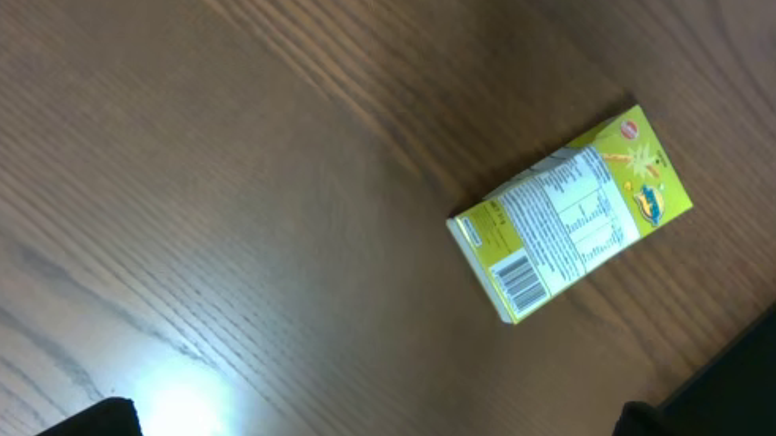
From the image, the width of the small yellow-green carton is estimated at 76 mm.
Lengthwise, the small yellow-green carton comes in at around 150 mm.
